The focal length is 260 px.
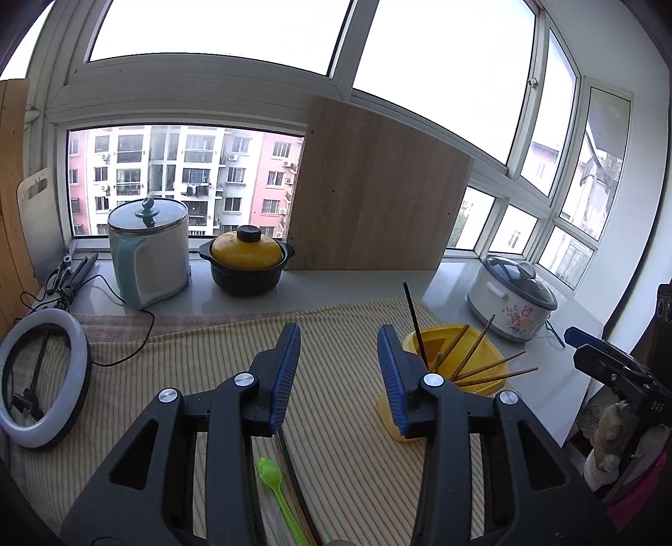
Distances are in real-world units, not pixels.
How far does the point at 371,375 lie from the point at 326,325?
131mm

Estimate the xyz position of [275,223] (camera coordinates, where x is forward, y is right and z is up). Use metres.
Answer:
(0.675, -0.165, 0.113)

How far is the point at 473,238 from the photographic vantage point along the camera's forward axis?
1.105m

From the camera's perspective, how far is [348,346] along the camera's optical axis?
44.8cm

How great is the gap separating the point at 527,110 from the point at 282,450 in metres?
1.440

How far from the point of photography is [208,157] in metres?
0.514

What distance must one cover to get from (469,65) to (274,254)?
0.927m

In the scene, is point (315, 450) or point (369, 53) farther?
point (369, 53)

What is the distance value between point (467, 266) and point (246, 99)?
3.254 ft

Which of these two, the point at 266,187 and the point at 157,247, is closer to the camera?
the point at 157,247

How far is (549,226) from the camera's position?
4.384ft

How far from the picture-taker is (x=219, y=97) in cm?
39.6

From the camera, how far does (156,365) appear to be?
0.291 metres

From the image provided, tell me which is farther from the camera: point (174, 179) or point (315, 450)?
point (174, 179)

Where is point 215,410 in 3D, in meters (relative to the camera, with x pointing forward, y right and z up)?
(0.061, -0.035, -0.042)

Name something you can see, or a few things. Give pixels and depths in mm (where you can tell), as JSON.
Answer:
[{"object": "green spoon", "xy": [271, 473], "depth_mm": 211}, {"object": "ring light", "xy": [42, 382]}, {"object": "dark chopstick", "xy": [294, 475], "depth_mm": 225}, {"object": "container", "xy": [437, 336], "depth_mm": 331}, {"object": "yellow-lidded black pot", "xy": [248, 265], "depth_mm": 455}, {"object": "leaning wooden board", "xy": [370, 198], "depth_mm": 626}]

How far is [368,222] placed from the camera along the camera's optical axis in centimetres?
65.9

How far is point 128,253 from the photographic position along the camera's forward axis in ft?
0.987
